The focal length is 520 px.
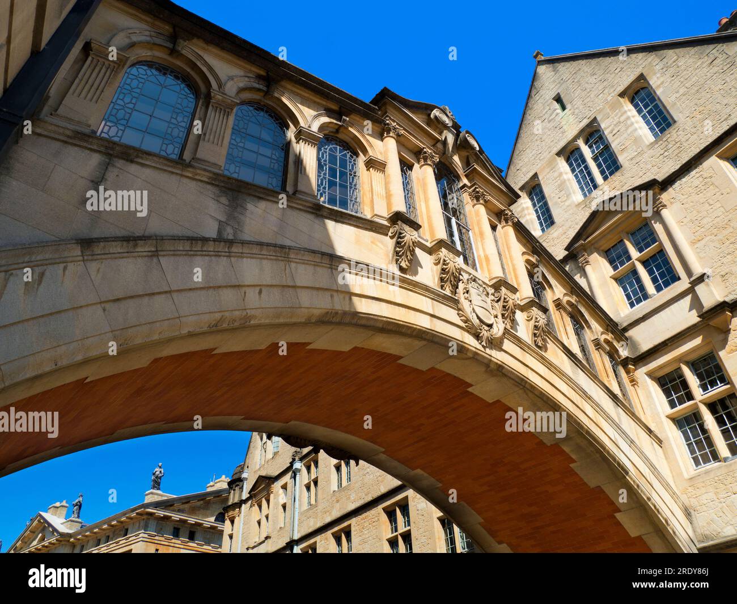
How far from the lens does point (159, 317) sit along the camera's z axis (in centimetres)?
431

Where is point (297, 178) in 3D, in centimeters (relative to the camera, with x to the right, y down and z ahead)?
(-90, -156, 661)

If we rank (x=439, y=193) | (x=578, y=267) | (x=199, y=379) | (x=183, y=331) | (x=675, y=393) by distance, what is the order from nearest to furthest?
(x=183, y=331) → (x=199, y=379) → (x=439, y=193) → (x=675, y=393) → (x=578, y=267)

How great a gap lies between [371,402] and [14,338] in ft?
17.3

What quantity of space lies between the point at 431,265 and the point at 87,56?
4799 millimetres

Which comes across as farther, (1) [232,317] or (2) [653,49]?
(2) [653,49]

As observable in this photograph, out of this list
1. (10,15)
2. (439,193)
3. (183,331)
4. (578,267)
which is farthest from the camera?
(578,267)

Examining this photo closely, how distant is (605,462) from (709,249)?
6.96 meters

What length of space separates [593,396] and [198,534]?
127 ft

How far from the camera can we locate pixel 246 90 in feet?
22.5

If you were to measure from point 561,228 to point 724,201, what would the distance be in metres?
6.39

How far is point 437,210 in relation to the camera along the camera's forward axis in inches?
320

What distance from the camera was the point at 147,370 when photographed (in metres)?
5.21

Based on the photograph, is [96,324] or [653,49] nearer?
[96,324]

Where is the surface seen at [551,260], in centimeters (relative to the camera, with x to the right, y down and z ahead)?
(423, -97, 1214)

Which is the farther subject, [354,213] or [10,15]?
[354,213]

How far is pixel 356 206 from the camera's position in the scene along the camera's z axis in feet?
24.4

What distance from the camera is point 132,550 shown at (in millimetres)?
36750

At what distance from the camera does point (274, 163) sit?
6789 millimetres

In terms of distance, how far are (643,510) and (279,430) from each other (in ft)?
23.0

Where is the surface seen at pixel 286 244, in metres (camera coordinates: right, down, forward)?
(-0.90, -0.62, 5.71)

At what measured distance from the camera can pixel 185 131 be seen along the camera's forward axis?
6.05 meters

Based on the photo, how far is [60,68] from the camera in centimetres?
486
